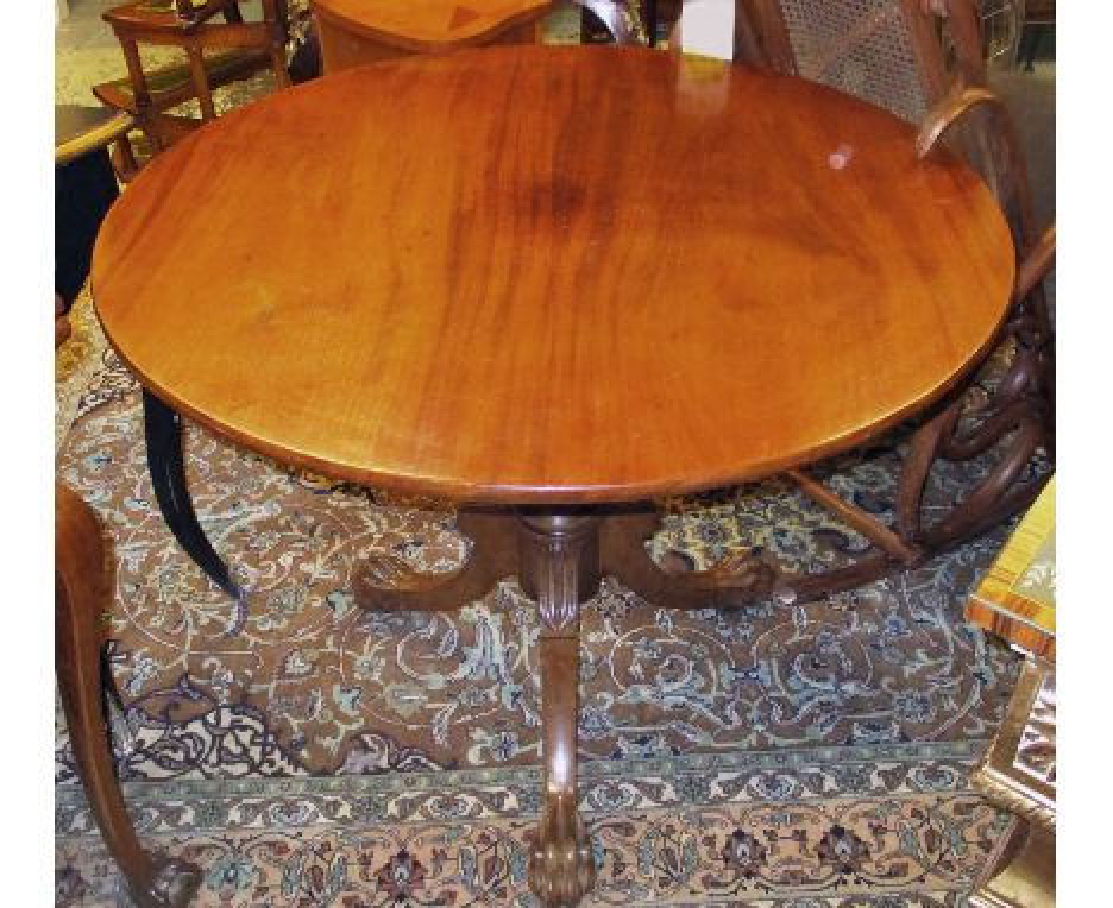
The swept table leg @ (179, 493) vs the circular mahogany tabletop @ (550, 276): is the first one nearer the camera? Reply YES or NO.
NO

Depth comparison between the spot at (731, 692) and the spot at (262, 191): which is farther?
the spot at (731, 692)

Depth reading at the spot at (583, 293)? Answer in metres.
roughly 1.93 m

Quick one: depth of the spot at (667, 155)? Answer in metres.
roughly 2.18 m

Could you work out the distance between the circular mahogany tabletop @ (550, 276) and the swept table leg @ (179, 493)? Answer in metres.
roughly 0.81 m

